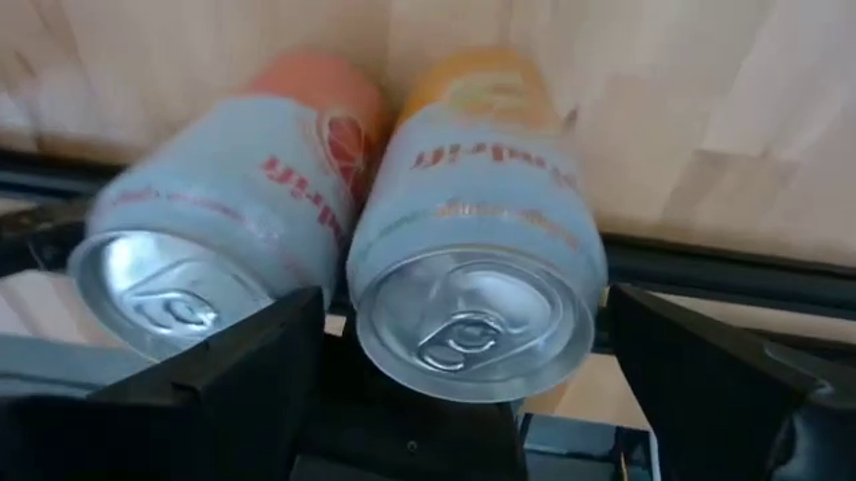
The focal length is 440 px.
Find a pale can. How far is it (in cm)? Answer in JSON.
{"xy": [476, 259], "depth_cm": 9.0}
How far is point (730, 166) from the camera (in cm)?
19.8
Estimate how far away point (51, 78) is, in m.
0.21
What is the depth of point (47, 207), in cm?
20.2
